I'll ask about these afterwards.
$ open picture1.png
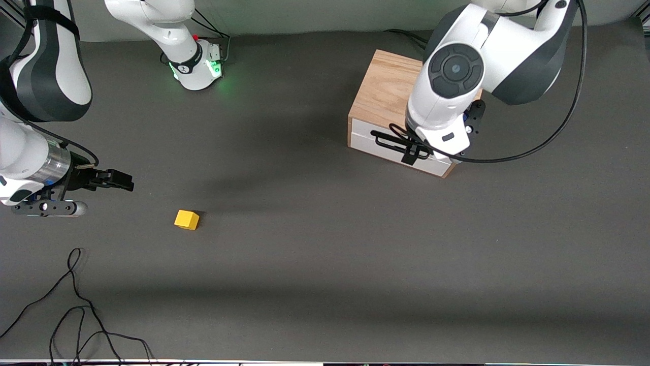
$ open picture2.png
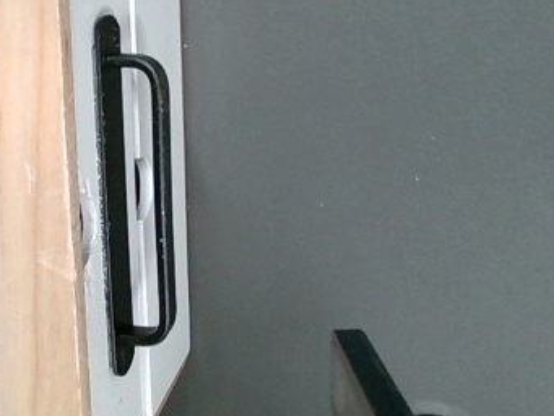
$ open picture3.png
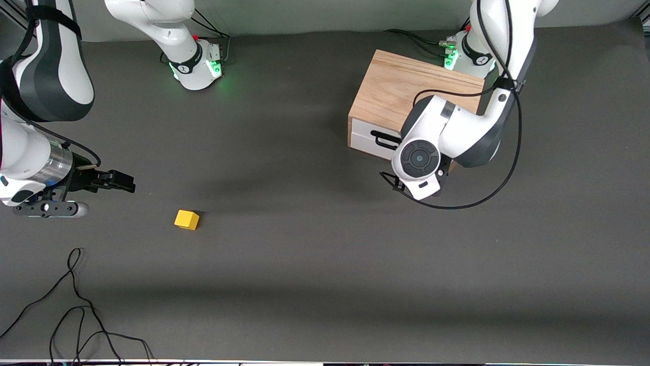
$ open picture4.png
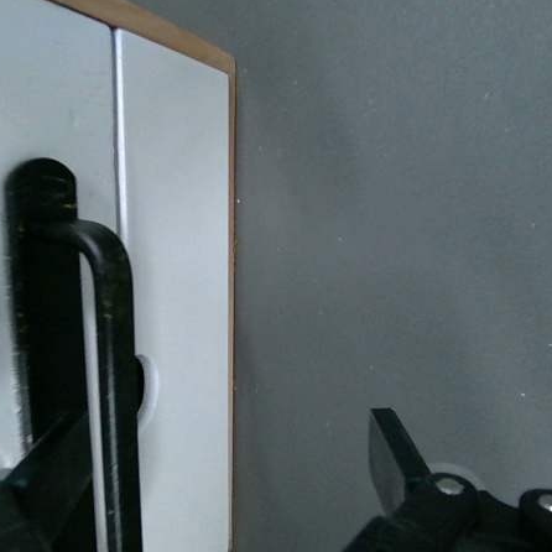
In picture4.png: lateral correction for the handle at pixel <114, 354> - 3.6 cm to the left
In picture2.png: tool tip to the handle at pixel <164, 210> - 22.5 cm
